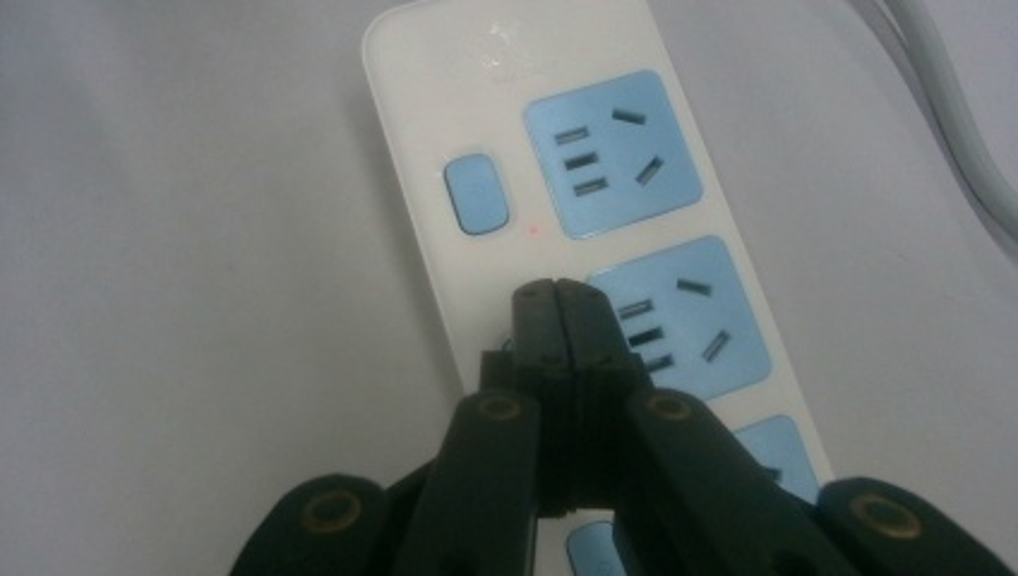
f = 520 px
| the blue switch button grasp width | 1.1 centimeters |
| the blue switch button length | 1.8 centimeters |
